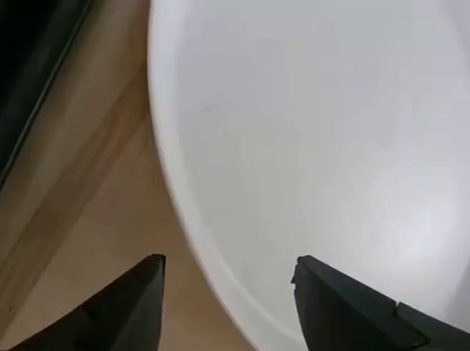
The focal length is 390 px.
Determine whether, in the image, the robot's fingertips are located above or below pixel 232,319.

above

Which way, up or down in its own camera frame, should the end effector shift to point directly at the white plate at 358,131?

up

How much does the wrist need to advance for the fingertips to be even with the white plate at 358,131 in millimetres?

about 91 millimetres

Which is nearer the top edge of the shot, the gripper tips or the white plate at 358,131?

the white plate at 358,131

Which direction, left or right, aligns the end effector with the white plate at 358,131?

right

